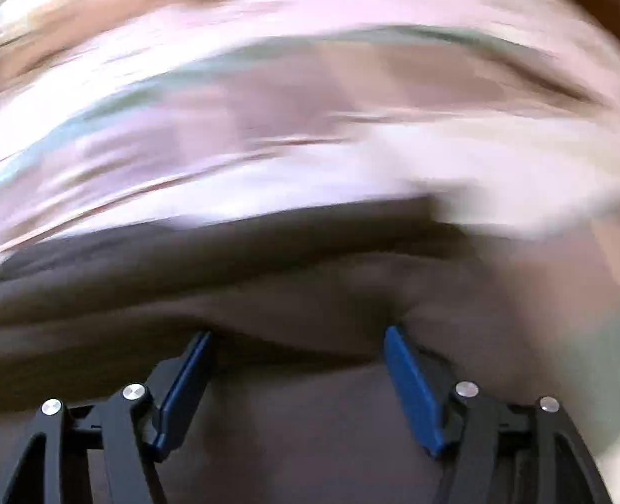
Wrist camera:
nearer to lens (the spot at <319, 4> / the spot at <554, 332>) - the spot at <554, 332>
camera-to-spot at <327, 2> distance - 39.2 cm
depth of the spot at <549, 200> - 23.9 cm
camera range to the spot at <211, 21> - 39.2 cm
